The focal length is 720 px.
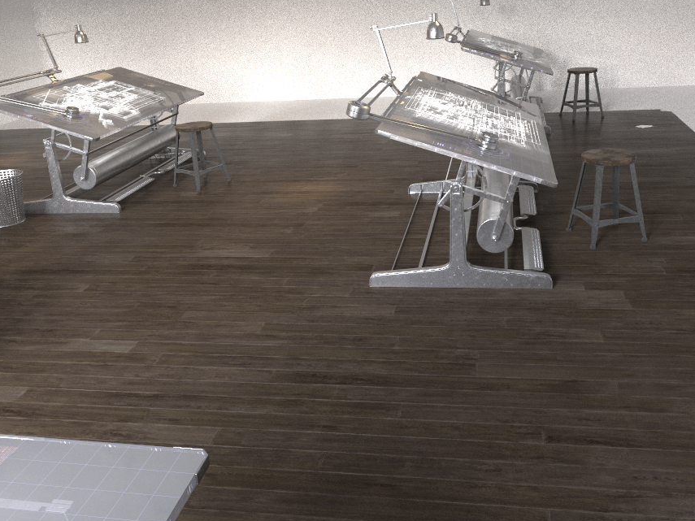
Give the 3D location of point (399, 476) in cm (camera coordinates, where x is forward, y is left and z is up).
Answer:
(250, -18, -73)

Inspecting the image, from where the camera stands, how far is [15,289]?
14.3ft

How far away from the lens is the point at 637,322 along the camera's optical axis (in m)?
3.36

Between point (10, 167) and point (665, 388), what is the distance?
6724 mm

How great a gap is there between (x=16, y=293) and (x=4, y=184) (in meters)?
1.46

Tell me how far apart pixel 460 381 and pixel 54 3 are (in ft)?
31.8

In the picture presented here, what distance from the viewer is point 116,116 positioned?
229 inches

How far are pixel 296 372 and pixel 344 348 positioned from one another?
280 mm

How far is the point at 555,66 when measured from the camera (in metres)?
9.29

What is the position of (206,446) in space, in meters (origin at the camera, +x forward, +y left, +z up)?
(2.75, 0.52, -0.69)

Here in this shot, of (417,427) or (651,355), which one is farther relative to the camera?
(651,355)

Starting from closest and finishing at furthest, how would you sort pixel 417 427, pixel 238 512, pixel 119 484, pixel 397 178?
pixel 119 484 < pixel 238 512 < pixel 417 427 < pixel 397 178

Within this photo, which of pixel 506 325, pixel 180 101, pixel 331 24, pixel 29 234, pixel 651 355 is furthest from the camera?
pixel 331 24

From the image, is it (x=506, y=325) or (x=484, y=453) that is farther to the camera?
(x=506, y=325)

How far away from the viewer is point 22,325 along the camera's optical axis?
387 centimetres

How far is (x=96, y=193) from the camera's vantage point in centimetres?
622

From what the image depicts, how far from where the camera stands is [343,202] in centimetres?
544

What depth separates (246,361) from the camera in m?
3.33

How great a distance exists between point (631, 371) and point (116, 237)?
11.7ft

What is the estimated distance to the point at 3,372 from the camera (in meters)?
3.42

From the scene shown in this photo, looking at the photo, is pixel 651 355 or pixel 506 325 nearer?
pixel 651 355

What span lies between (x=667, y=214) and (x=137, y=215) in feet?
12.5

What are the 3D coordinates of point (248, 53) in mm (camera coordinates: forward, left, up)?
(10074, 1404, 2932)
